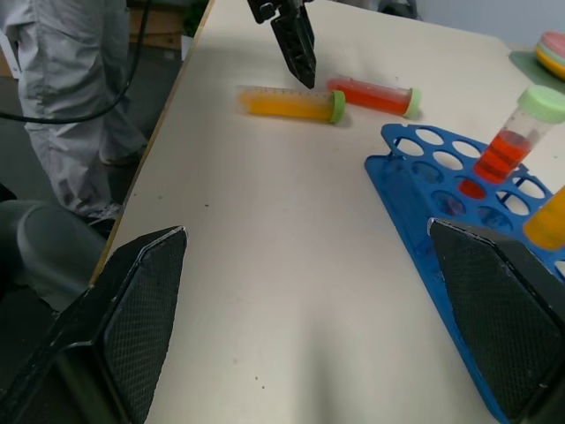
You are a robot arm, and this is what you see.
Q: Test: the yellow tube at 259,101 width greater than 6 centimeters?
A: No.
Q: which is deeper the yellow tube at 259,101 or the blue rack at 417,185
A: Between the yellow tube at 259,101 and the blue rack at 417,185, the one lying at greater depth is the yellow tube.
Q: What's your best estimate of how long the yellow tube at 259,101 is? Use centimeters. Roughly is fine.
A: Tip to tip, the yellow tube at 259,101 measures about 11 centimeters.
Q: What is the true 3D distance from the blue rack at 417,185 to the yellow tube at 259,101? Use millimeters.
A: From the blue rack at 417,185 to the yellow tube at 259,101 it is 178 millimeters.
